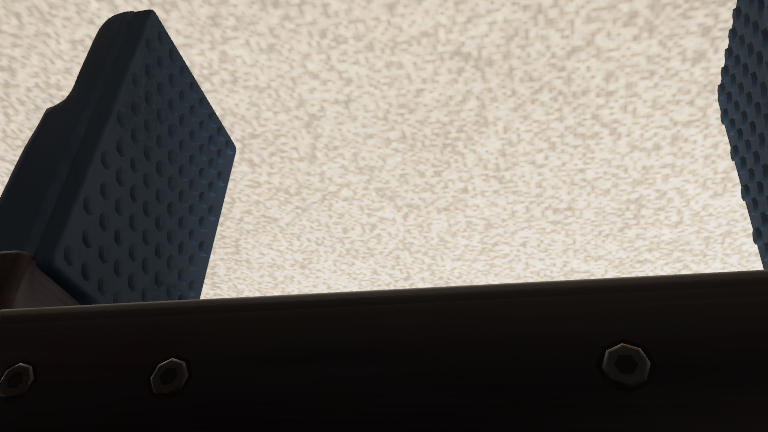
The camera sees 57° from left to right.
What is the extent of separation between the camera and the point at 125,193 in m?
0.111

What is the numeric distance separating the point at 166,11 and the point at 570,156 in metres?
0.218

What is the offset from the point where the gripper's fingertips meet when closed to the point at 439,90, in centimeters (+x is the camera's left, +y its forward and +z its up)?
(-1.7, 22.7, 3.3)

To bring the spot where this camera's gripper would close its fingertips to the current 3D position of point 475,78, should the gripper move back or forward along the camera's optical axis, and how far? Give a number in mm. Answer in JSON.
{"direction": "forward", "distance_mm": 219}

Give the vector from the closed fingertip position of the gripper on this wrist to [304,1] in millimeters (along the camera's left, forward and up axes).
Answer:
(46, 189, 66)

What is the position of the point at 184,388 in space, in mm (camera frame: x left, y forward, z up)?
(19, 70, -17)

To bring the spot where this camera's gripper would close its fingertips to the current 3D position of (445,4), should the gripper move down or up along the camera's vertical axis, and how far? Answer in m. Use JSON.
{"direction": "up", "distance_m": 0.064}

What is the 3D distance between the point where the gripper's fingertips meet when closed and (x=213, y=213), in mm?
53

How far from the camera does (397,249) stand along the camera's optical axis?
47.7 centimetres

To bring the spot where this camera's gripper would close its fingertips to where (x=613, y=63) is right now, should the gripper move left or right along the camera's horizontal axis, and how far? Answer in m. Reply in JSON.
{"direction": "right", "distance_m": 0.096}

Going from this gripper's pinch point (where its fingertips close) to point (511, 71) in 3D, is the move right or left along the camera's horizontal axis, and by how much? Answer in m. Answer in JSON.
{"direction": "right", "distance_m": 0.050}

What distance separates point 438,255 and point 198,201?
0.353 meters

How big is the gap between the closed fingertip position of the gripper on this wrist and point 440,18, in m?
0.201

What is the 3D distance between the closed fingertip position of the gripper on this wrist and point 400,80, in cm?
22.7

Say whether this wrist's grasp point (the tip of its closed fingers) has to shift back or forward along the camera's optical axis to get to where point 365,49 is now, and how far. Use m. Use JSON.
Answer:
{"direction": "forward", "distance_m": 0.209}

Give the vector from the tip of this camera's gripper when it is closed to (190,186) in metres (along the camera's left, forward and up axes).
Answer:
(0.046, 0.004, -0.024)

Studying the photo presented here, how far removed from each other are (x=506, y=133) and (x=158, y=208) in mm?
279

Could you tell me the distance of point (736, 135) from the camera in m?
0.117

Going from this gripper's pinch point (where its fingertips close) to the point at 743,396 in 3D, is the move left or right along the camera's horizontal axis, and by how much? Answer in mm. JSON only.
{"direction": "right", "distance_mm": 18}

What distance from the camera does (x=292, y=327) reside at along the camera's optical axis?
0.071 meters
